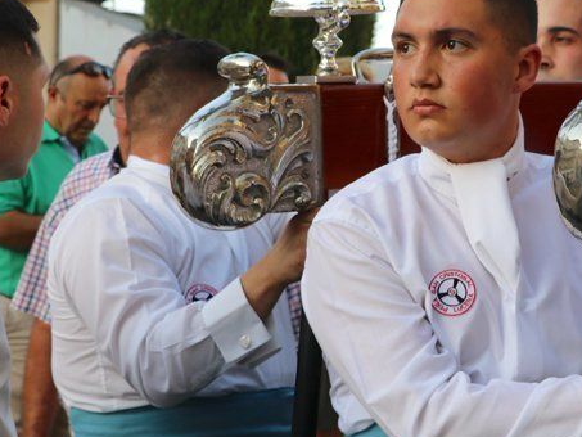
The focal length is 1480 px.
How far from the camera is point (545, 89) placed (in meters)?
2.64

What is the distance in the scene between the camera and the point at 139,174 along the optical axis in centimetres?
320

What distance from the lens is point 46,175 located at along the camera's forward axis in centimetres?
531

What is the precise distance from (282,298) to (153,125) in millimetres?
490

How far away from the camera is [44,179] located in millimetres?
5292

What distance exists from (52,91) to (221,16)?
390 cm

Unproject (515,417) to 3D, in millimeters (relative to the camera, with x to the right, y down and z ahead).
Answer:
(306, 270, 2016)

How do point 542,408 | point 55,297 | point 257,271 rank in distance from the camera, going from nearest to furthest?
point 542,408 < point 257,271 < point 55,297

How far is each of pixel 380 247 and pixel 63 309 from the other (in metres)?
1.16

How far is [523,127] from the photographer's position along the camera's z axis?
2.50 meters

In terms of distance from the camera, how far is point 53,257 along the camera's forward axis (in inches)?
124

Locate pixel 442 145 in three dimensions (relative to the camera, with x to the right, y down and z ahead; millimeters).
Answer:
(230, -110, 2244)

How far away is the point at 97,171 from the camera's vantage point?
4566 mm

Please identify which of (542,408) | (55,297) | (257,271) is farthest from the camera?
(55,297)

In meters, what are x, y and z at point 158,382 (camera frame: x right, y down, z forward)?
(-0.25, 0.31, 2.85)

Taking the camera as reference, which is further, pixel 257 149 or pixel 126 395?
pixel 126 395

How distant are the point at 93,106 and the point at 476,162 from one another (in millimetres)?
3555

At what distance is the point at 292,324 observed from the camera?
3.42 meters

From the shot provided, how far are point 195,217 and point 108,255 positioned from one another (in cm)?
71

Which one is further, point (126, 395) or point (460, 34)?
point (126, 395)

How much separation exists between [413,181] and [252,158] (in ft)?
0.83

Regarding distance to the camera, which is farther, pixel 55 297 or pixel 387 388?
pixel 55 297

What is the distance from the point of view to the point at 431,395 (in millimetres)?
2052
